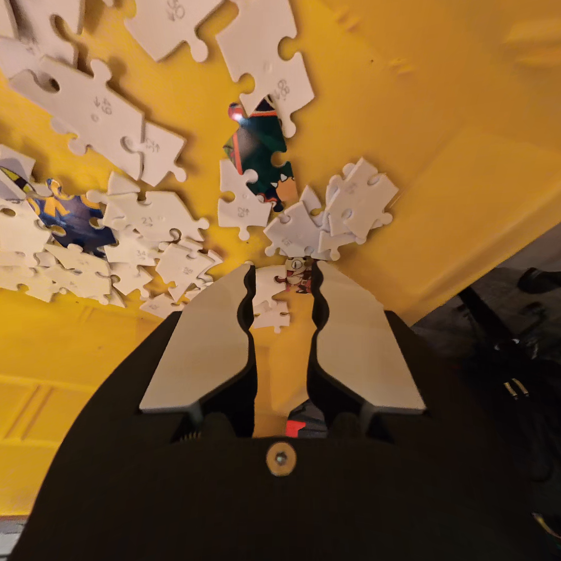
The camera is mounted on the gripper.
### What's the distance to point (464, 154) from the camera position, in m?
0.096

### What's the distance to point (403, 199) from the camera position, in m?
0.118

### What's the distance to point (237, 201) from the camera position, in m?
0.115

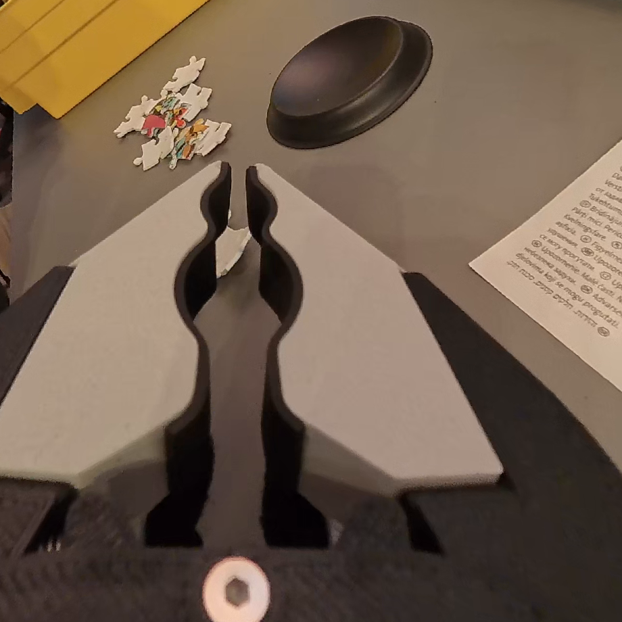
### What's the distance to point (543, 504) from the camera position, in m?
0.070

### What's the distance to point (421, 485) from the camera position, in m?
0.070

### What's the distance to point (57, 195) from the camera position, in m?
0.370

